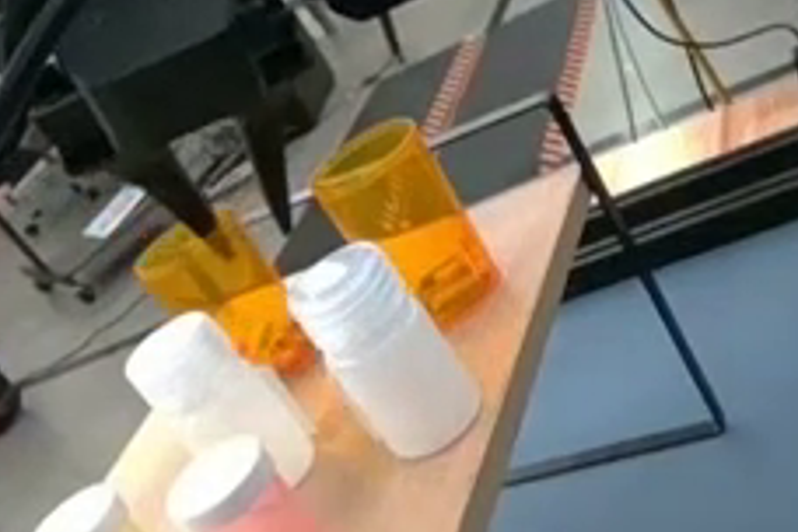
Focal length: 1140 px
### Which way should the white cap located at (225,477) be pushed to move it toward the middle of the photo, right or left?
right

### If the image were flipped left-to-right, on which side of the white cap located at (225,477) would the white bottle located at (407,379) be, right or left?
left

